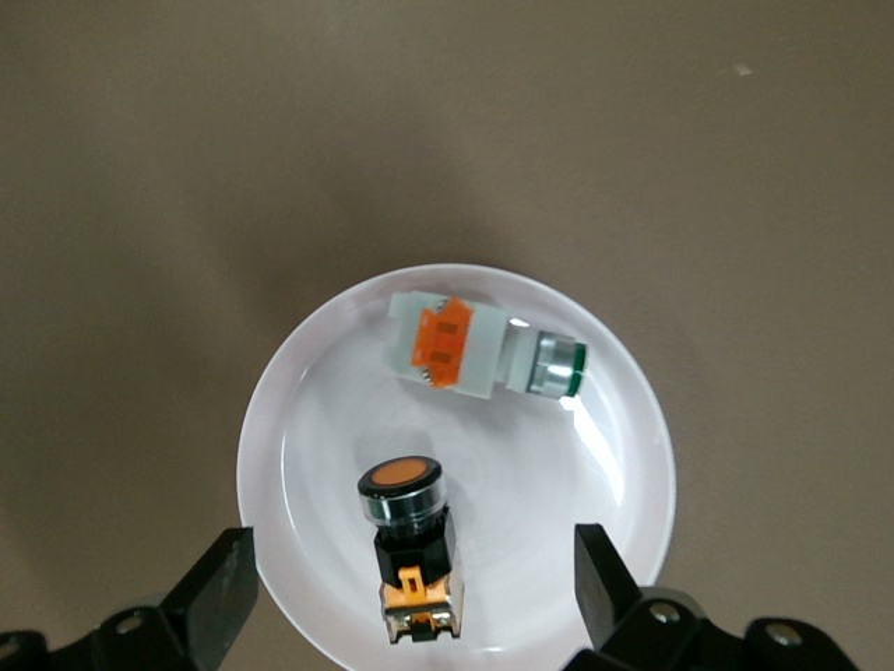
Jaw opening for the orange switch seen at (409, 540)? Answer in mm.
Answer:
Roughly 32 mm.
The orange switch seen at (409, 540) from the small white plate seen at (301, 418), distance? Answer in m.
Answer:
It's about 0.075 m.
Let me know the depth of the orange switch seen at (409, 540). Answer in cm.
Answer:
I'd say 21.2 cm.
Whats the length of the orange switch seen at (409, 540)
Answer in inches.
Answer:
It's 2.8 in long.
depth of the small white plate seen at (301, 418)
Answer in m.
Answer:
Roughly 0.246 m.
